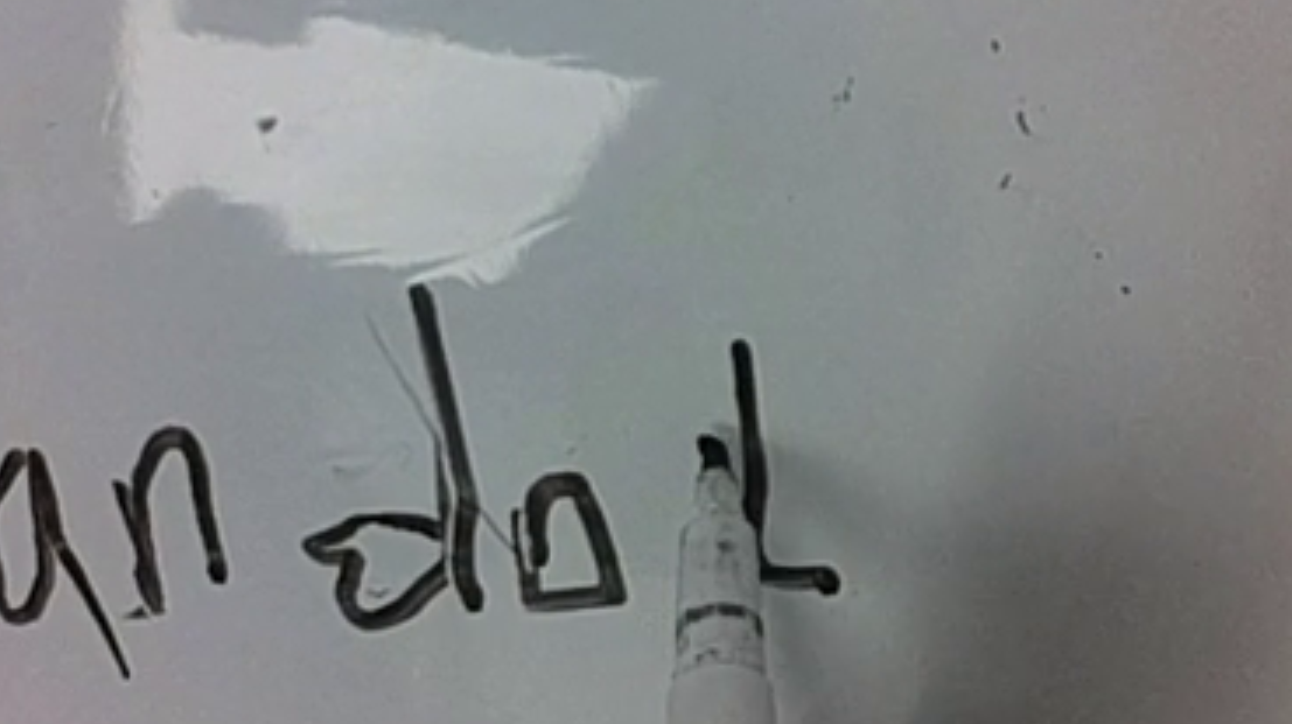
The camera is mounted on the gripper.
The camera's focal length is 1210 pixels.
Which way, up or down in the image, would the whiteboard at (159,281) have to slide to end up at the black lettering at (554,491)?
down
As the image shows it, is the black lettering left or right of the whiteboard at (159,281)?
right
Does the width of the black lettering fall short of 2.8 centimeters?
yes
